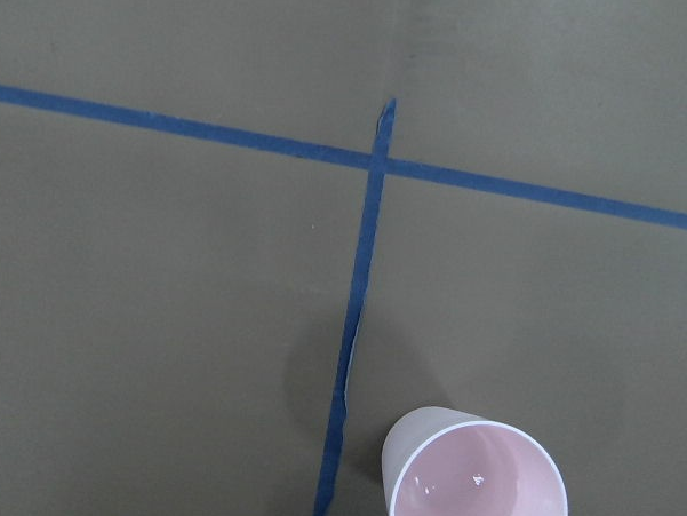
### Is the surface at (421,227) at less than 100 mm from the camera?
no

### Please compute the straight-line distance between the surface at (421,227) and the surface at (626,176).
About 136 mm apart.

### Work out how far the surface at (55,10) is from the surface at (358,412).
About 289 mm.

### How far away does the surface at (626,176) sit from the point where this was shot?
I'd say 330 mm.

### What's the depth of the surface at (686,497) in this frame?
Around 316 mm.

